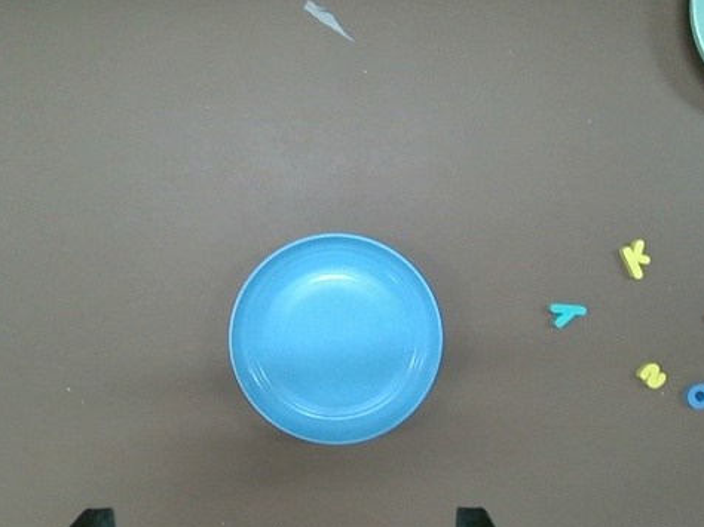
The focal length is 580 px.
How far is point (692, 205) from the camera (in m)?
0.550
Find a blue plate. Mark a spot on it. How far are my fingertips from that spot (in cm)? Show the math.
Where the fingertips would meet: at (287, 520), depth: about 16.4 cm
Blue plate: at (337, 319), depth: about 54.9 cm
Forward = object depth - fingertip depth = 54.9 - 16.4 = 38.5 cm
Right of the fingertips: about 2.4 cm
Down from the fingertips: about -4.7 cm
Straight-line distance = sqrt(forward^2 + right^2 + down^2) = sqrt(38.5^2 + 2.4^2 + (-4.7)^2) = 38.9 cm
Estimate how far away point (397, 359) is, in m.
0.551
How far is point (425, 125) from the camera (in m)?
0.540
